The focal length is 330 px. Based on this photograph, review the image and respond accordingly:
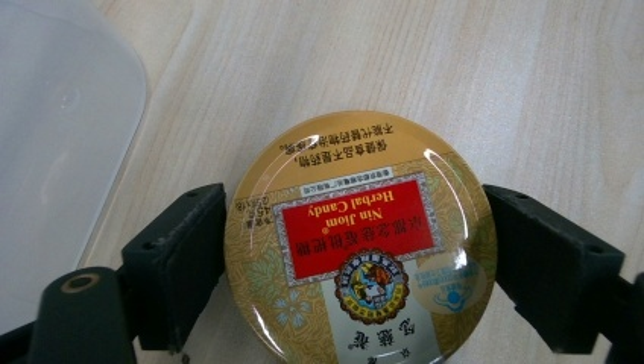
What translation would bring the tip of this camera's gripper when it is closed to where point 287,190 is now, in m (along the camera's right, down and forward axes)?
(-0.019, -0.005, -0.027)

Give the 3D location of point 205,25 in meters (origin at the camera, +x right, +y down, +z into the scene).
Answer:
(-0.043, -0.058, 0.121)

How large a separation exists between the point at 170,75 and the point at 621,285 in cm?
13.6

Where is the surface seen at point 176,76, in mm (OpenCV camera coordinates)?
(-52, -38, 117)

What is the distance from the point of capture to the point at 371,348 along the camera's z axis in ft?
0.262

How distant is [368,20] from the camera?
122 millimetres

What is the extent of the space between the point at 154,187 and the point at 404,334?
0.090 m

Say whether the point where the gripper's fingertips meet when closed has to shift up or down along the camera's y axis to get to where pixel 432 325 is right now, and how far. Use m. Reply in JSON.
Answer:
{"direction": "down", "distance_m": 0.028}

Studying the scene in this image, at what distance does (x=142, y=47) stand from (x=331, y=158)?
3.38 inches

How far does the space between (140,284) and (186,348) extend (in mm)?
52

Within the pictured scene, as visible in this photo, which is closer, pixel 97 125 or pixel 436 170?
pixel 436 170

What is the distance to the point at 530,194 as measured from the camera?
4.40 inches

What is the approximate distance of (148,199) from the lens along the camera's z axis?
0.109 m

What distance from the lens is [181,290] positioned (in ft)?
0.221

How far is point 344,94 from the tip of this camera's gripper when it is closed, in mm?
39

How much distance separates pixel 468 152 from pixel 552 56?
50 millimetres

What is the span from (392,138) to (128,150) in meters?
0.088

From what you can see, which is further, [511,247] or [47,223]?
[47,223]

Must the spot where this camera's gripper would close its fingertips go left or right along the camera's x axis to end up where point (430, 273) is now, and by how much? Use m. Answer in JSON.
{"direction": "right", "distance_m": 0.018}

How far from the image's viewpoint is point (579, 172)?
4.46 inches

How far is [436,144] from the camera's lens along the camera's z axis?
89mm

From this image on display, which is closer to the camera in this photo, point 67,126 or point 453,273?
point 453,273

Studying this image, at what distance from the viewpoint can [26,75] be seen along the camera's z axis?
0.378 feet

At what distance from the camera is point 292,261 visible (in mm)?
83

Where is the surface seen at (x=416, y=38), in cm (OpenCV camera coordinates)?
(3.5, -5.3, 12.1)
